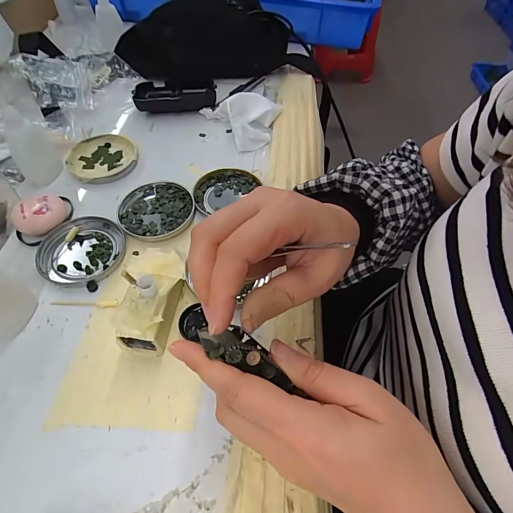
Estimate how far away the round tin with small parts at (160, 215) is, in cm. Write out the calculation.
Endpoints: (117, 211), (194, 211)
Physical size ≈ 8.2 cm
Apparent size = 194 - 117 = 77 px
Focal length ≈ 330 px
Distance from the camera = focal length × physical size / apparent size = 330 × 8.2 / 77 = 35.1 cm
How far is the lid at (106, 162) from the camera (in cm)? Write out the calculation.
Endpoints: (67, 168), (137, 150)
Physical size ≈ 8.8 cm
Apparent size = √((137 - 67)² + (168 - 150)²) = 72 px
Distance from the camera = focal length × physical size / apparent size = 330 × 8.8 / 72 = 40.3 cm
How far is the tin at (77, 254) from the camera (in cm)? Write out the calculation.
Endpoints: (35, 253), (125, 253)
Physical size ≈ 8.7 cm
Apparent size = 125 - 35 = 90 px
Distance from the camera = focal length × physical size / apparent size = 330 × 8.7 / 90 = 31.9 cm
